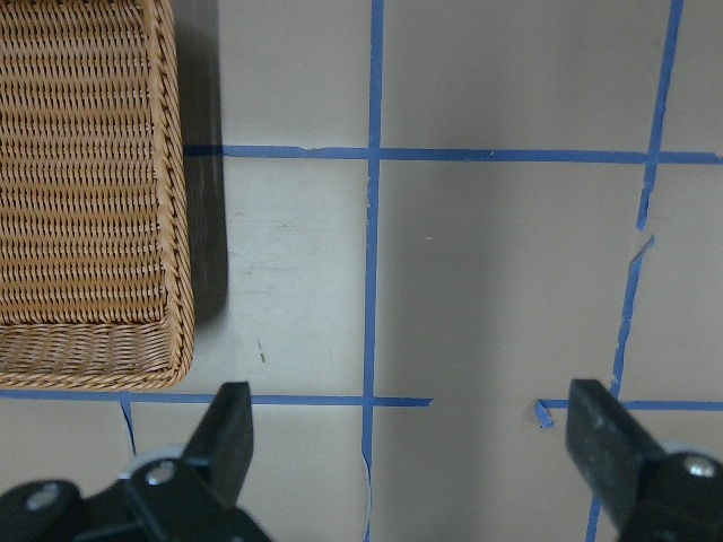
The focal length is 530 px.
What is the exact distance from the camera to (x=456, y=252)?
1.565ft

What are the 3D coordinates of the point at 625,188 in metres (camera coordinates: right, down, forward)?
(0.222, -0.071, 0.461)

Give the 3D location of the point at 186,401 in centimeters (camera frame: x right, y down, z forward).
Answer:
(-18.0, 13.0, 51.7)

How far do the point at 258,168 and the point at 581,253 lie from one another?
0.297 meters

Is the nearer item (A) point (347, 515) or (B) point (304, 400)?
(B) point (304, 400)

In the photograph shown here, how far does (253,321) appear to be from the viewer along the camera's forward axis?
19.51 inches

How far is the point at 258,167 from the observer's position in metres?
0.457

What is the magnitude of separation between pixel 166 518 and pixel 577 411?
103 mm

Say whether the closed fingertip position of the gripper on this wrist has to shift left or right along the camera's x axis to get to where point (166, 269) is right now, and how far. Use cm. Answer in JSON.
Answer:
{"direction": "left", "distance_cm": 17.5}

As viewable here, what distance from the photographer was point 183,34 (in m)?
0.429

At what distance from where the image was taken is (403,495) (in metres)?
0.546

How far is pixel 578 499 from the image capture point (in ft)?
1.798

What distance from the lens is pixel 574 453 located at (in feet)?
0.466

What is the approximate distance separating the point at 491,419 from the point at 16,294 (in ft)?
1.500

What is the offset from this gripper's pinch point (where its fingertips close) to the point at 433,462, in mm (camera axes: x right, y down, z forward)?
(52, 157, 376)

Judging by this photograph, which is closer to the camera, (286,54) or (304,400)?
(286,54)

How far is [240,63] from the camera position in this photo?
0.435m

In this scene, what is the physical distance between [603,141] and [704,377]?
0.255 meters

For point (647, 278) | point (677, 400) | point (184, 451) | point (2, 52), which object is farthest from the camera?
point (677, 400)

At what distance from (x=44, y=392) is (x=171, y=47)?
358 mm

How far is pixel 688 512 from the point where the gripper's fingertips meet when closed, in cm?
8.2

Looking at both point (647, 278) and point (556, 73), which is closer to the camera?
point (556, 73)

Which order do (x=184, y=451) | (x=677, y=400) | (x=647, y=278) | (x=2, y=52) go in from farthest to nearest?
(x=677, y=400) → (x=647, y=278) → (x=2, y=52) → (x=184, y=451)

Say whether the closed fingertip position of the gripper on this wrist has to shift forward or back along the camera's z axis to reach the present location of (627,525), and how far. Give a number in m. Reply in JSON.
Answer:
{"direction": "back", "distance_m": 0.079}

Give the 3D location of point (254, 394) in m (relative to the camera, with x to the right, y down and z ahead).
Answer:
(-0.113, 0.122, 0.516)

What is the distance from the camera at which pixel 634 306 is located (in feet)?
1.609

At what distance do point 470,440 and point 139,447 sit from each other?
333mm
